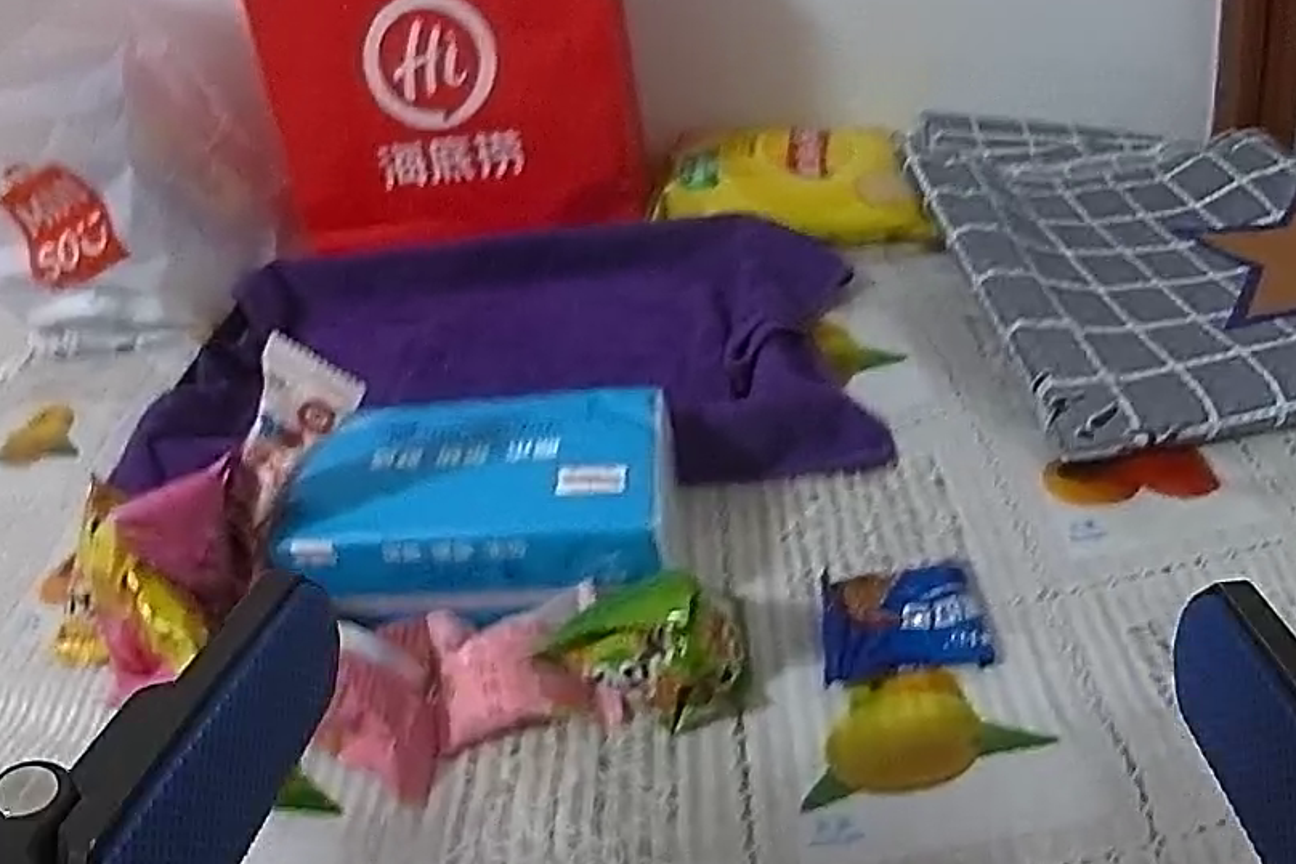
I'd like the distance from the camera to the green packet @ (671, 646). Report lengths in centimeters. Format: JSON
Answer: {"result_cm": 30.8}
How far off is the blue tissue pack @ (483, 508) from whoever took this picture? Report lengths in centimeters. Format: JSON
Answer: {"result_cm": 35.0}
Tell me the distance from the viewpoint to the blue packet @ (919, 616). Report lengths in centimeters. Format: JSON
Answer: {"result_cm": 34.2}
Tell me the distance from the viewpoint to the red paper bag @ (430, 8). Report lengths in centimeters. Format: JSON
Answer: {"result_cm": 54.2}
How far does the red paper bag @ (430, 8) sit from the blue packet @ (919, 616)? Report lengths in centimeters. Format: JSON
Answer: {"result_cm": 42.9}
